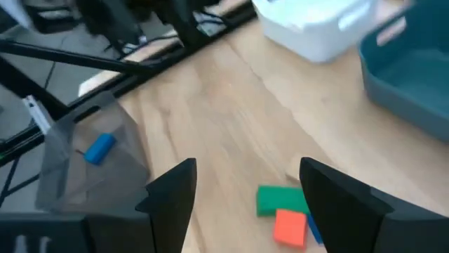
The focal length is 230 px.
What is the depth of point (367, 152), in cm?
26.7
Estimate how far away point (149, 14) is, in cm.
23.8
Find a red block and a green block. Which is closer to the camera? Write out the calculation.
Red block: pixel (290, 227), depth ≈ 22.4 cm
Green block: pixel (280, 199), depth ≈ 25.8 cm
Depths: 22.4 < 25.8
Answer: red block
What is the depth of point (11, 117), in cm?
266.0
